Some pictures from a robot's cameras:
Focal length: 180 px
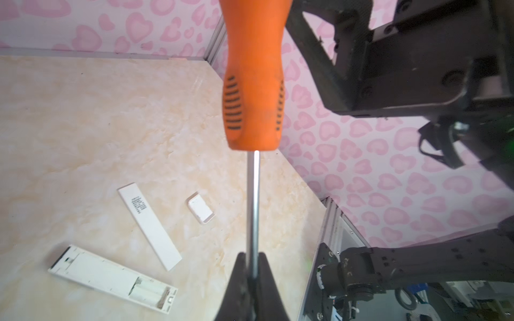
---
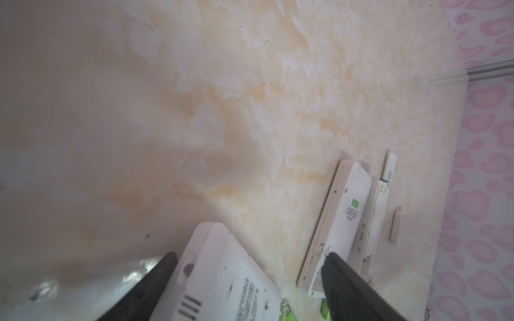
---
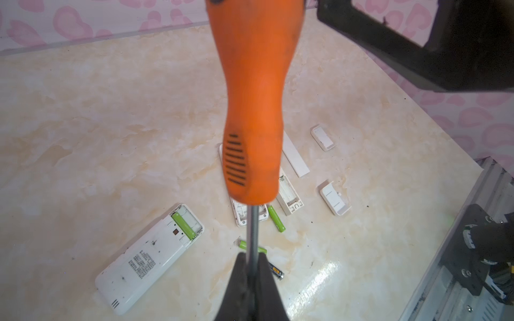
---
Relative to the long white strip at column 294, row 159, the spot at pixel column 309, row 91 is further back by four inches.
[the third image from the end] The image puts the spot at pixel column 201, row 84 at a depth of twenty-four inches.
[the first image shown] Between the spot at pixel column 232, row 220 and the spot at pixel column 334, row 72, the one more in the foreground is the spot at pixel column 334, row 72.
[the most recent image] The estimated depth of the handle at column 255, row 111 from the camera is two inches.
